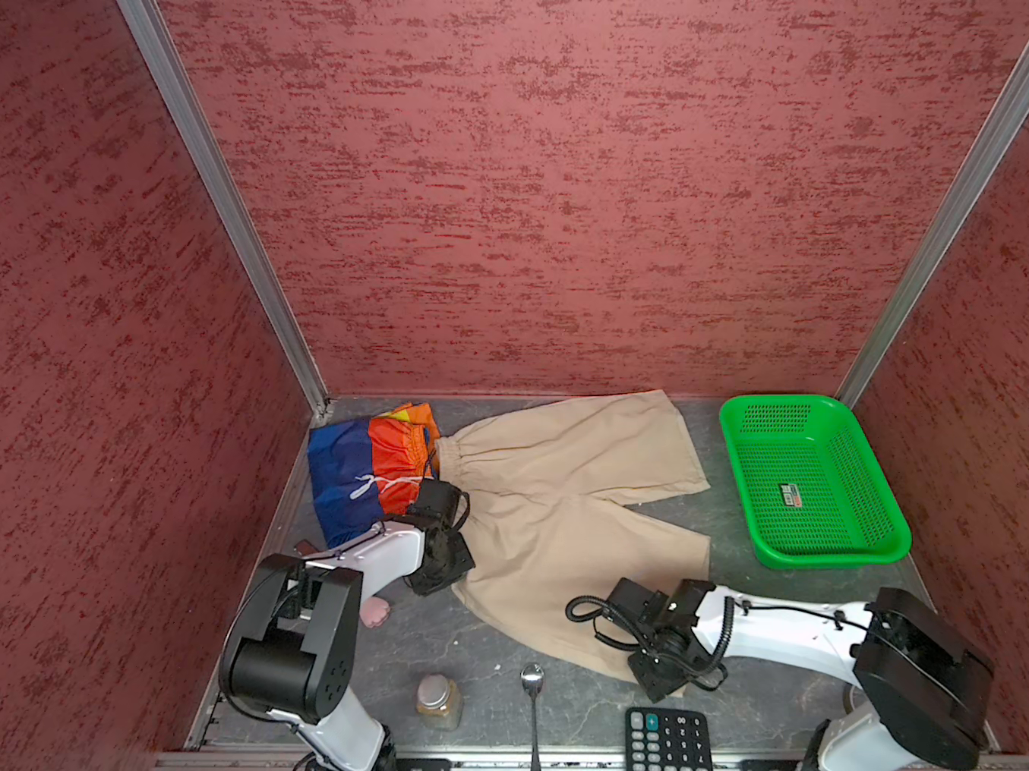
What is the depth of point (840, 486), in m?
1.082
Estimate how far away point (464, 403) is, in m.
1.238
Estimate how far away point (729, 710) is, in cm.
82.7
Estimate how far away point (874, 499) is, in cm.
98.9
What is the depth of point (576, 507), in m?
1.039
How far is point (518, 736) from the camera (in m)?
0.797
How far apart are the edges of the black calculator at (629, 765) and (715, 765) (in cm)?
11.9
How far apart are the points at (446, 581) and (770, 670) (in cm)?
53.1
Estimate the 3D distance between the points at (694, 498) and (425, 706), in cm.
61.5
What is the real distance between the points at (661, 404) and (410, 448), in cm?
54.8
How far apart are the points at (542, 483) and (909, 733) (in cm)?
71.8
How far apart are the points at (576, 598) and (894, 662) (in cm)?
37.0
